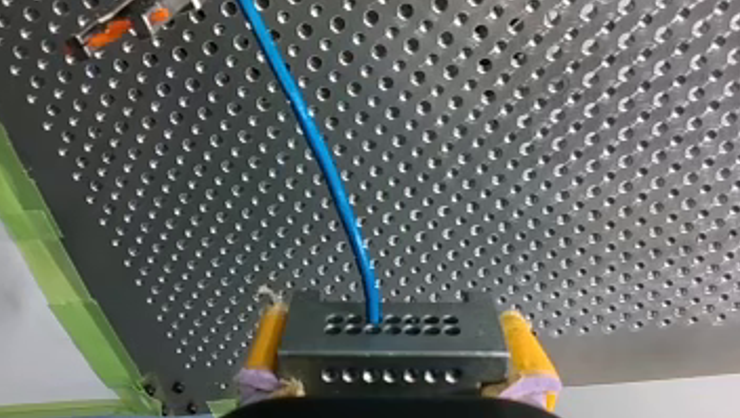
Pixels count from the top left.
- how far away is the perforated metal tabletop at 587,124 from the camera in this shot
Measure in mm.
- 395 millimeters
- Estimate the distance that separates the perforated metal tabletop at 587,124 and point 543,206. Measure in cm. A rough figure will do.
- 7 centimeters
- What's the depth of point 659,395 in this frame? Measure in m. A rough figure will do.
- 0.53 meters
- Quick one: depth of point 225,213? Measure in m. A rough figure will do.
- 0.46 meters
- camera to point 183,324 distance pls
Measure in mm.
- 534 millimeters
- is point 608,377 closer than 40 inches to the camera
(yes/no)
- Yes
